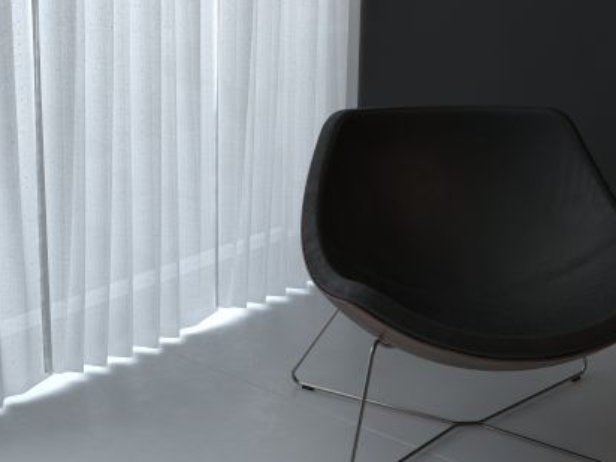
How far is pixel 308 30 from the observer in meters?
3.72

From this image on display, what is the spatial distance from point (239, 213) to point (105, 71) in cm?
71

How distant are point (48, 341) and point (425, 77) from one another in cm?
135

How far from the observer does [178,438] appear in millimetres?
3030

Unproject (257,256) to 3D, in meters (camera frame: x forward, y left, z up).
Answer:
(3.78, 0.14, -0.07)

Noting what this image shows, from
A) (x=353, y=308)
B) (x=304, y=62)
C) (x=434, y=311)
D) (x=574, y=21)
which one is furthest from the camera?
(x=304, y=62)

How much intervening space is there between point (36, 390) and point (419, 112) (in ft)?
3.83

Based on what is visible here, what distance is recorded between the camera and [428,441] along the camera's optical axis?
9.93 feet

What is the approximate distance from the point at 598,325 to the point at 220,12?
4.51 ft

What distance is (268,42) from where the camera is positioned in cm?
361

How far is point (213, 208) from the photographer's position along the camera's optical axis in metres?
3.59

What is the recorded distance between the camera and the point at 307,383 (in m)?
3.31

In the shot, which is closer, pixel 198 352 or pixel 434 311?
pixel 434 311

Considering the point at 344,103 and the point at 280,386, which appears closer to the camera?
the point at 280,386

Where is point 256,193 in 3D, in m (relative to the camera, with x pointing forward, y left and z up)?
(3.74, 0.15, 0.11)

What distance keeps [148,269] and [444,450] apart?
0.92 meters

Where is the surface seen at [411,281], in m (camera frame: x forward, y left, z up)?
(3.11, -0.24, -0.12)

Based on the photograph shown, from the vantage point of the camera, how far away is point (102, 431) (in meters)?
3.05

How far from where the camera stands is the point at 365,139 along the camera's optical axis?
10.5 feet

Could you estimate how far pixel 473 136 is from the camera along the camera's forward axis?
3289 millimetres

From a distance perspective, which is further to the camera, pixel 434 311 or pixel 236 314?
pixel 236 314

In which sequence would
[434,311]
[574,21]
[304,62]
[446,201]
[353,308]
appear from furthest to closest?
1. [304,62]
2. [574,21]
3. [446,201]
4. [434,311]
5. [353,308]

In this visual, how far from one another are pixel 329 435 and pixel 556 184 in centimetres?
82
